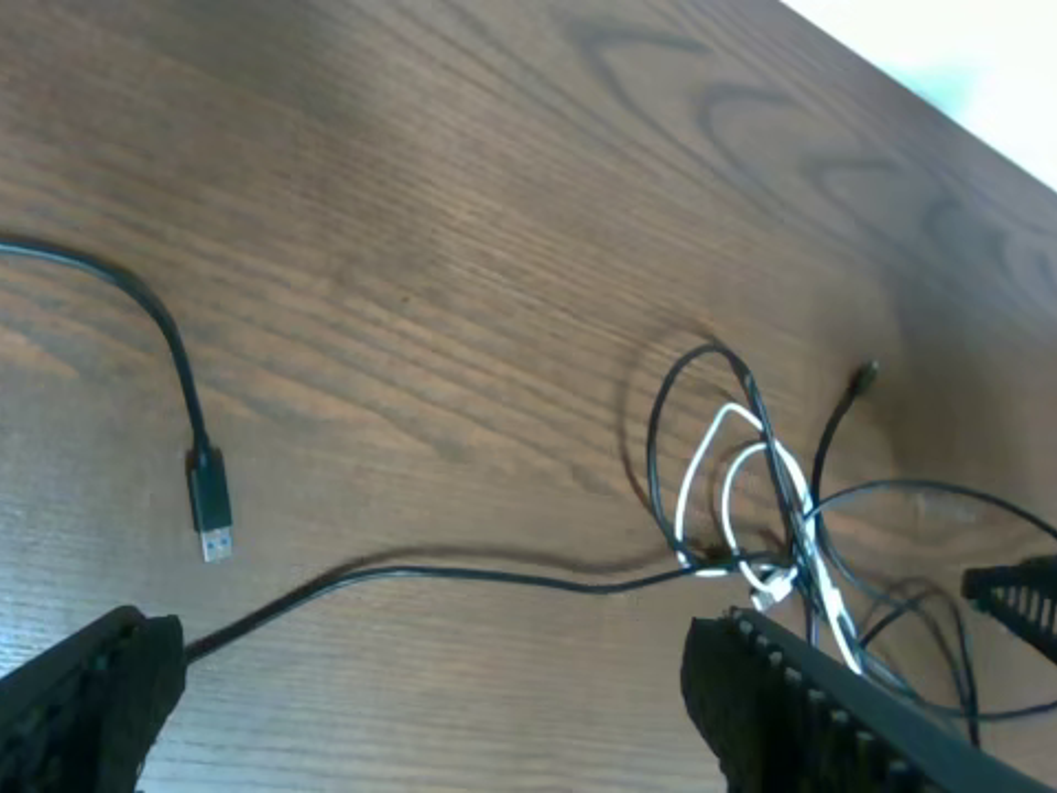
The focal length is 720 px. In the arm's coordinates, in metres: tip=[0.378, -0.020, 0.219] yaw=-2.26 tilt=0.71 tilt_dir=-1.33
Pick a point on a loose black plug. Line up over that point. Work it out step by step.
Loose black plug: at (214, 507)
Going straight down, the gripper lands at: (179, 522)
Gap right in the image ≈ 0.013 m
Gap up in the image ≈ 0.007 m
Image right, in the arm's axes = (cos(yaw), sin(yaw)) = (cos(-2.26), sin(-2.26)) = (-0.636, -0.772)
Image up, in the arm's axes = (-sin(yaw), cos(yaw)) = (0.772, -0.636)
Move = gap right * image right + gap up * image up = 0.013 * (-0.636, -0.772) + 0.007 * (0.772, -0.636) = (-0.003, -0.014) m
New position = tip + move = (0.378, -0.020) + (-0.003, -0.014) = (0.375, -0.034) m
Distance to move = sqrt((-0.003)^2 + (-0.014)^2) = 0.014 m
Lined up before the move (within 0.02 m)? 0.014 < 0.02, so yes
